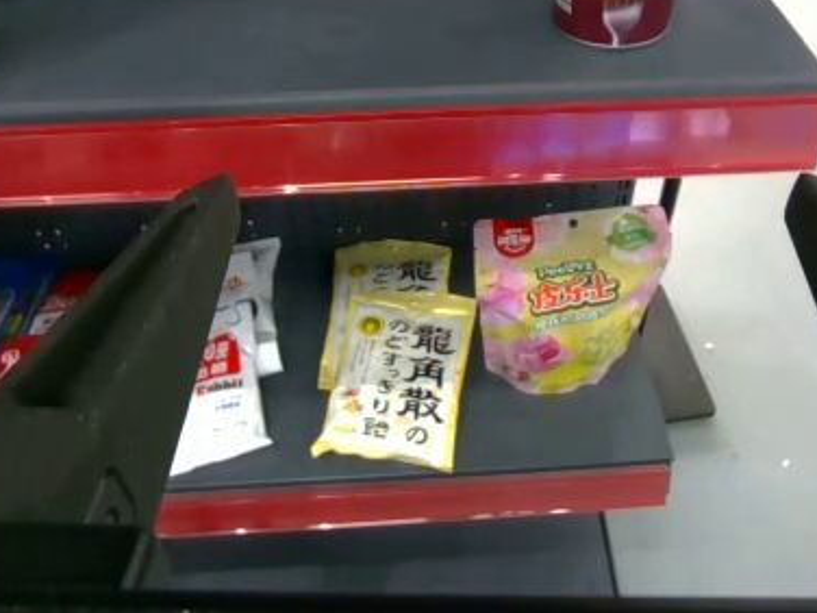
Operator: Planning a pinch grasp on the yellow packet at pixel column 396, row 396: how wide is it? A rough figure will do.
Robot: Probably around 12 centimeters.
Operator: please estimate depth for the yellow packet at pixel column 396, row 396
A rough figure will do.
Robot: The depth is 71 centimeters.
